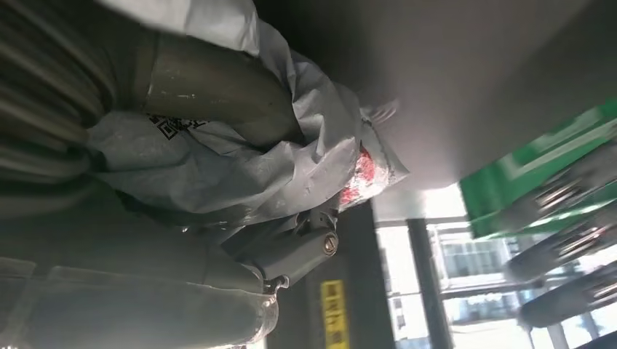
(1) What is the distance between the camera and the surface at (385, 310)?
Solution: Approx. 358 millimeters
(2) Along the viewing direction, how far away is the surface at (488, 182)?
Solution: Approx. 429 millimeters
(3) How far is the surface at (341, 265) from me, looking through this camera?
Solution: Approx. 367 millimeters
(4) Depth reading at the surface at (531, 182)?
Solution: Approx. 382 millimeters
(5) What's the distance from my viewpoint to the surface at (343, 307)?
Solution: Approx. 351 millimeters
(6) Camera-to-surface at (297, 330) range?
Solution: Approx. 335 millimeters
(7) Distance between the surface at (488, 182) and the surface at (297, 330) please
Solution: Approx. 319 millimeters
